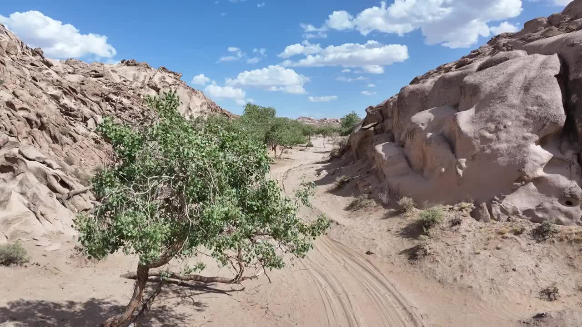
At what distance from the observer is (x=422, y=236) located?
1249cm

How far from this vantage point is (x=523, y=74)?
13914 mm

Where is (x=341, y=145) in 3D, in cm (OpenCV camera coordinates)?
(437, -160, 3200)

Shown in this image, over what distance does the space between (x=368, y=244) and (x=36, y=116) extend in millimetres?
17833

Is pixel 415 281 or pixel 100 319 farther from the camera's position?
pixel 415 281

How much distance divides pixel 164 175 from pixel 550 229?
37.5ft

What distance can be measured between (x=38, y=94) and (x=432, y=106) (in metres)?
23.2

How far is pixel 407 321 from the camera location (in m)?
9.04

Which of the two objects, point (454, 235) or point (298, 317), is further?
point (454, 235)

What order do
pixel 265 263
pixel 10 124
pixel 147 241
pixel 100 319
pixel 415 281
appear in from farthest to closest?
pixel 10 124
pixel 415 281
pixel 100 319
pixel 265 263
pixel 147 241

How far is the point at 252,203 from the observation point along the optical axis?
5984mm

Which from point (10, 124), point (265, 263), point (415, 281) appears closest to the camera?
point (265, 263)

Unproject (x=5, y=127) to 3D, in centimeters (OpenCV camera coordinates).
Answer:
(-1279, -160, 1648)

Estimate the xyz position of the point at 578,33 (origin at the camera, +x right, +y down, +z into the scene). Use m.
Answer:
(10.95, -4.95, 14.05)

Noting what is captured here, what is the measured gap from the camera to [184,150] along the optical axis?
5055 millimetres

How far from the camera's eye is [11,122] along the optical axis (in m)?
17.1

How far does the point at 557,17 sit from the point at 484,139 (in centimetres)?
1049

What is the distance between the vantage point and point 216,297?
10.1 metres

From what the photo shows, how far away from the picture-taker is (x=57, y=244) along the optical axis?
10.9 meters

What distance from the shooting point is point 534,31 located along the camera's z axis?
63.4 ft

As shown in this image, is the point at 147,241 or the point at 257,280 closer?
the point at 147,241

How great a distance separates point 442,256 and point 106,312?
9.53m

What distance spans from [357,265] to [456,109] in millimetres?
8613
